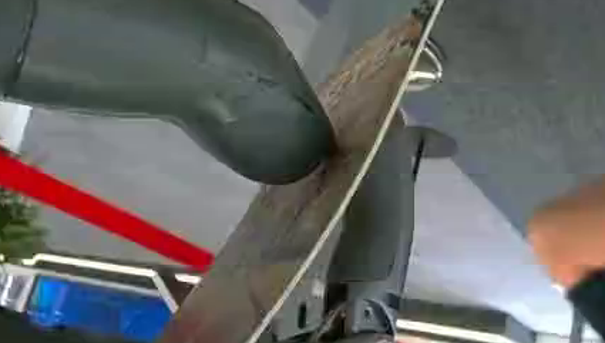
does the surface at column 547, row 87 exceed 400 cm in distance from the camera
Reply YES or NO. NO
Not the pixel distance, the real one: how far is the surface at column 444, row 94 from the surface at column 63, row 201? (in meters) 1.431 m
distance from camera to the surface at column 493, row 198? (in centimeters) 292.3 cm
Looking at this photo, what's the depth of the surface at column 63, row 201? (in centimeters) 114.7 cm
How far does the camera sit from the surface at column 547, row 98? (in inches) 79.9 in
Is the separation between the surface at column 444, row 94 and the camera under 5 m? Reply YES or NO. YES
